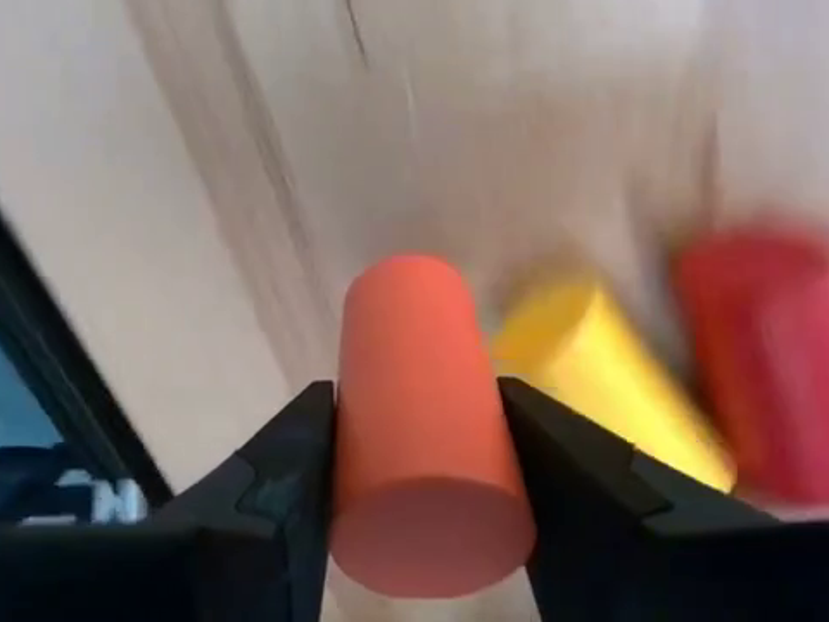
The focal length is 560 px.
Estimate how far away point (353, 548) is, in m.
0.077
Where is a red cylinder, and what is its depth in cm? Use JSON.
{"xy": [762, 275], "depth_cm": 10.8}
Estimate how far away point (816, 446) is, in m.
0.114
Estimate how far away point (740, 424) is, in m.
0.123
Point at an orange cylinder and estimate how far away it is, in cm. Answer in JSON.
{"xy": [430, 529], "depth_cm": 7.5}
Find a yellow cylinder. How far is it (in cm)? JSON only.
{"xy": [569, 346], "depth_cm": 11.3}
